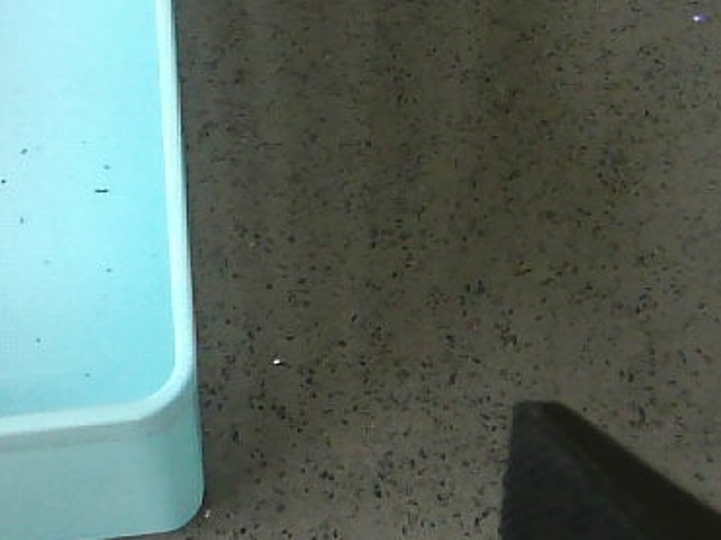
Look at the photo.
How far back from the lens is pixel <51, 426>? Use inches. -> 7.8 inches.
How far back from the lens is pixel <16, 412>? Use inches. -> 12.1 inches.
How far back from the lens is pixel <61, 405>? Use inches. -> 12.2 inches.
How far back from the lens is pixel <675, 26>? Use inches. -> 16.1 inches.
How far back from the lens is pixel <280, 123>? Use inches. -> 15.0 inches.
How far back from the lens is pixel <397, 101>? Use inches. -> 15.2 inches.
